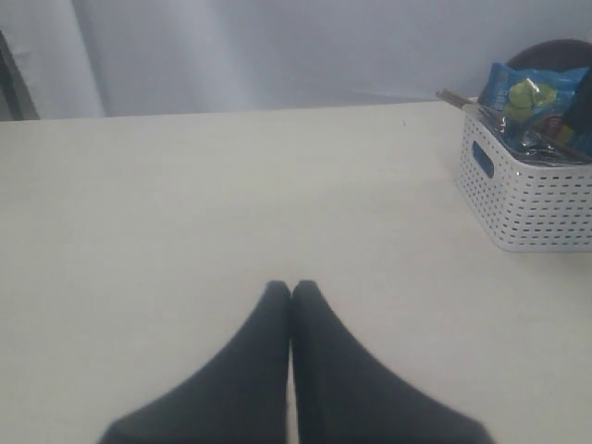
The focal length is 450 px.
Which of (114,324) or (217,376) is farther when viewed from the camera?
(114,324)

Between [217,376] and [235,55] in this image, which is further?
[235,55]

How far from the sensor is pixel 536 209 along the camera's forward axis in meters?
0.375

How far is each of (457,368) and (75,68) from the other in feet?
2.026

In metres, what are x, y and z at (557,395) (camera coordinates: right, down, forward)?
(0.167, 0.123, 0.291)

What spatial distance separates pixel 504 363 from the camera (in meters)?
0.311

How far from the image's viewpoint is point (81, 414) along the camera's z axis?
28.4 cm

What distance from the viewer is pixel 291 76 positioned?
0.689m

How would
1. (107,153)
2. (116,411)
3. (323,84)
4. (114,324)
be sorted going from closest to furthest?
(116,411)
(114,324)
(107,153)
(323,84)

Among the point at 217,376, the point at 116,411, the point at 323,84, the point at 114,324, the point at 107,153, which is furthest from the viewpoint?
the point at 323,84

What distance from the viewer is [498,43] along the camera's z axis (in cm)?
69.1

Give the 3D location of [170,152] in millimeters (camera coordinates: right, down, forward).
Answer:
(-154, -62, 569)

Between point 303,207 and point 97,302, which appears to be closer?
point 97,302

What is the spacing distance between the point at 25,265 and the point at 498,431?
38.6cm

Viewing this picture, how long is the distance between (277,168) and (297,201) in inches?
2.84

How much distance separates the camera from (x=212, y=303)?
0.358 meters

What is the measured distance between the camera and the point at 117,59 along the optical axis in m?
0.650

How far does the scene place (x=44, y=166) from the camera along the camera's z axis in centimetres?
54.4

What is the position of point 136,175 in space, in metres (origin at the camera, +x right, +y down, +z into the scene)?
(-0.181, -0.030, 0.523)

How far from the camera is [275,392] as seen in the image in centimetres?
6.8

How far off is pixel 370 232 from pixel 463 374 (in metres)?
0.157

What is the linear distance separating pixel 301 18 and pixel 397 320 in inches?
18.21

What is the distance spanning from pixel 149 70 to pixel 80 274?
1.220 ft
